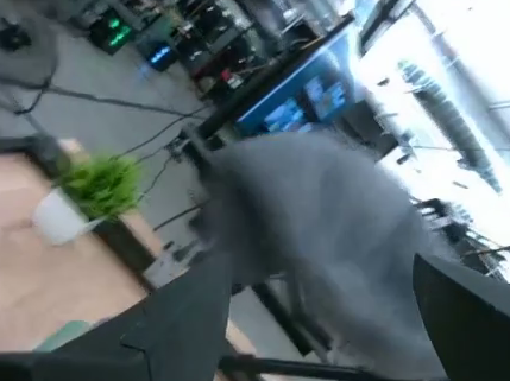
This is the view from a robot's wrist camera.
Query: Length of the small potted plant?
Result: about 15.9 centimetres
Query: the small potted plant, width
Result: about 8.9 centimetres
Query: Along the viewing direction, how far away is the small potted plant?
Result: about 52.1 centimetres
